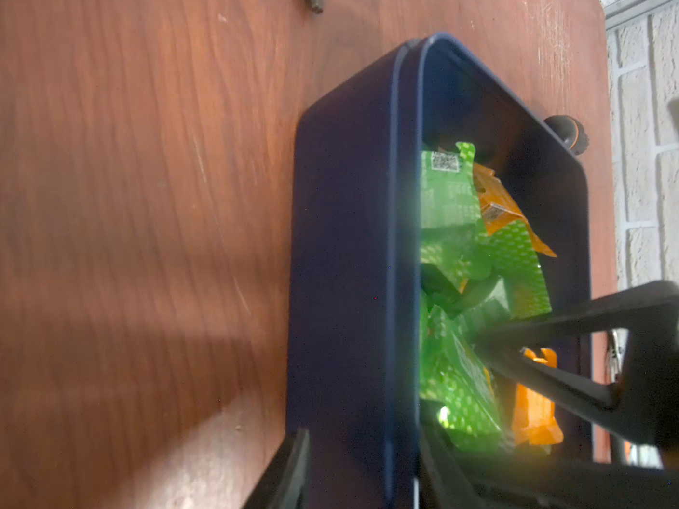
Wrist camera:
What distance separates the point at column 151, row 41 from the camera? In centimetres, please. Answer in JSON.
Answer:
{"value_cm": 10.3}
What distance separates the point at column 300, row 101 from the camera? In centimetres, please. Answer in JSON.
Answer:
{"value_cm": 13.4}
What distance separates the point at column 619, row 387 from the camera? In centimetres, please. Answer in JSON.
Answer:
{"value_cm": 13.6}
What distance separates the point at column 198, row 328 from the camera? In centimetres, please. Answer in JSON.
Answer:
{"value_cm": 10.6}
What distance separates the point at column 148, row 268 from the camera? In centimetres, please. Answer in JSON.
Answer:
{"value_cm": 9.9}
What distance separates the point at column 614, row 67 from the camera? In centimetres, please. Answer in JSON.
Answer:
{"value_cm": 57.6}
